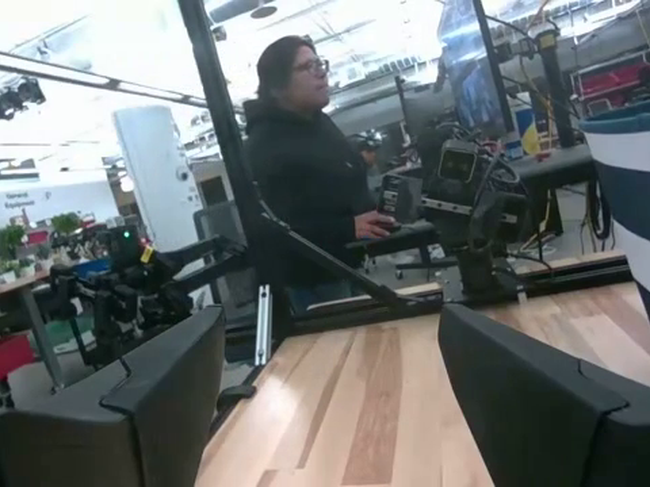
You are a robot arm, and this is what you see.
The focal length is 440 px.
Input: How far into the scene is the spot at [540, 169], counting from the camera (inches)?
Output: 46.2 in
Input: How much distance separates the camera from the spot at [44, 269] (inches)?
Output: 117.4 in
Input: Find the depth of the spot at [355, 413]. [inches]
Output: 20.3 in
